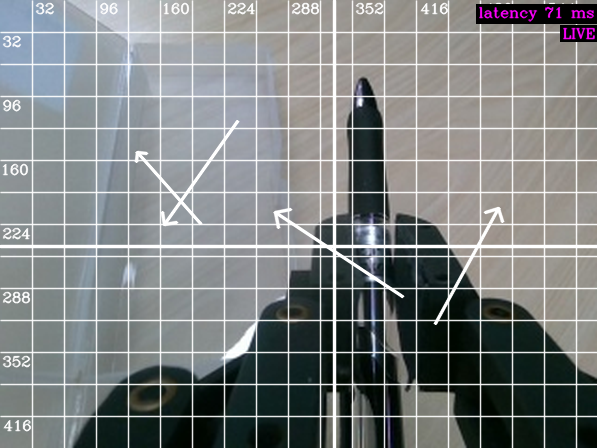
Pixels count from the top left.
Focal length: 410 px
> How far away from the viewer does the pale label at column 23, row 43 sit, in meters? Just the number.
0.172
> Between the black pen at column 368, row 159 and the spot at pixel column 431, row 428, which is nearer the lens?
black pen at column 368, row 159
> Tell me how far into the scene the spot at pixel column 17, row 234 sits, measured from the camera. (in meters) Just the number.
0.146
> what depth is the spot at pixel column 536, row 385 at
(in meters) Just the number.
0.051
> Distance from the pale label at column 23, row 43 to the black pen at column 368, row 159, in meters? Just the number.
0.152
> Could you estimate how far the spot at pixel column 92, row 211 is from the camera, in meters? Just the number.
0.171
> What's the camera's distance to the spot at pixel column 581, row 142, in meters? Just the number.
0.234
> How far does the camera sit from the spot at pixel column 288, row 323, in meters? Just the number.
0.068
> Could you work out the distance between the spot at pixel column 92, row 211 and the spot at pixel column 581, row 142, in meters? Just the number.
0.268
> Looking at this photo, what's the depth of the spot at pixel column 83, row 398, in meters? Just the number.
0.149
